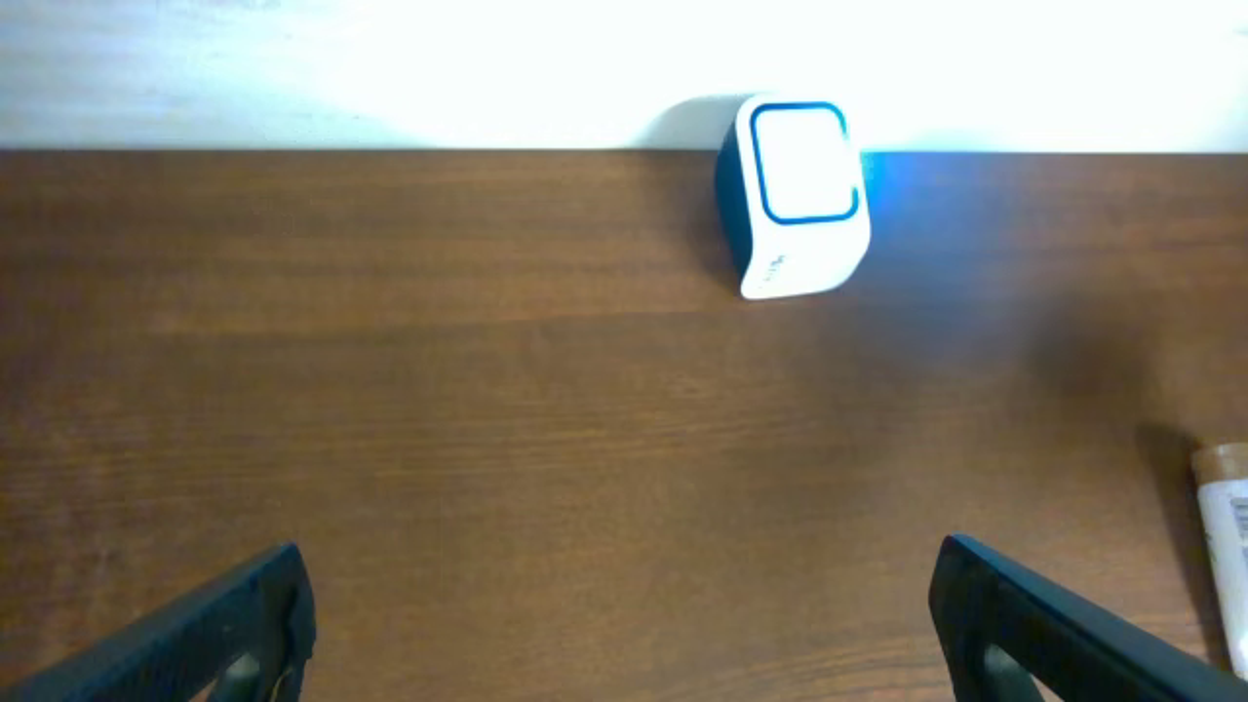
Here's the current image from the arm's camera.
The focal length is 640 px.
1. Horizontally, relative to the white barcode scanner located at 790,194, is the white tube located at 1219,465 left or right in the picture?
Right
2. Considering only width, is the white barcode scanner located at 790,194 too wide to pass between fingers opened to 60 millimetres?
Yes
3. Assuming the white barcode scanner located at 790,194 stays put, should the white tube located at 1219,465 be carried down or up in the picture to reach it?
Up
